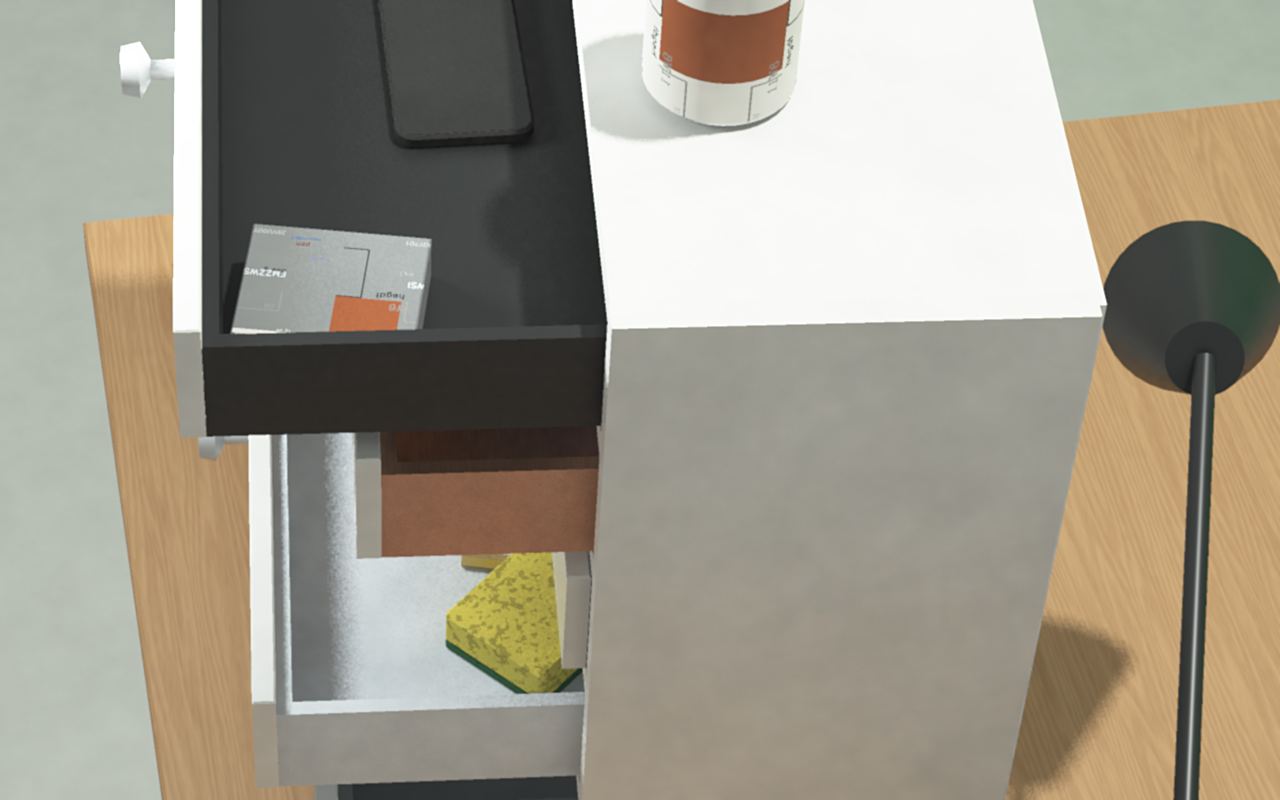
Q1. Need depth of the box at (331, 281) from the camera.
A1. 1.68 meters

Q2. What's the z-distance of point (627, 792) from the camera?
A2. 1.83 meters

Q3. How far away from the viewer does point (338, 202) sit?
A3. 1.75 meters

